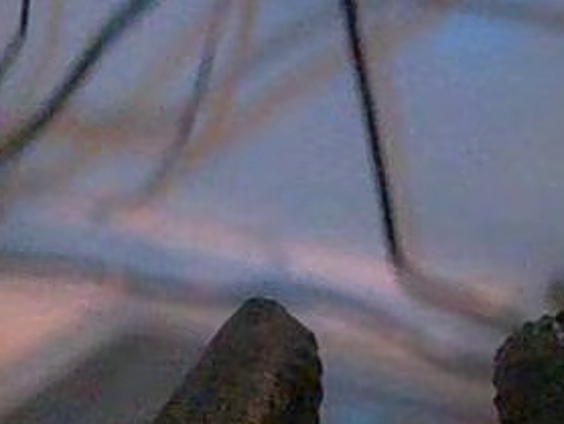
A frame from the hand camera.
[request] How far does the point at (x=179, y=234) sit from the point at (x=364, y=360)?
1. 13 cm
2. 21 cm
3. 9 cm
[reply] 1
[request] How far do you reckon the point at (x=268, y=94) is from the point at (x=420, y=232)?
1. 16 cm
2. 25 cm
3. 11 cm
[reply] 3
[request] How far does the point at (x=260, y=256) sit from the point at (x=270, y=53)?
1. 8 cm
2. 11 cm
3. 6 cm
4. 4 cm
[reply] 2
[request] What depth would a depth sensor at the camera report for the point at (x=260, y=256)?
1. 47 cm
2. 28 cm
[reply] 1
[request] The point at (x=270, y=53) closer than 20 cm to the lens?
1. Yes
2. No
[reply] 2
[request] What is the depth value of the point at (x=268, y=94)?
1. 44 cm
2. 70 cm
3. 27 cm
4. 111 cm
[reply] 1
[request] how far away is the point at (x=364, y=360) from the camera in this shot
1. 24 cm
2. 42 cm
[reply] 2
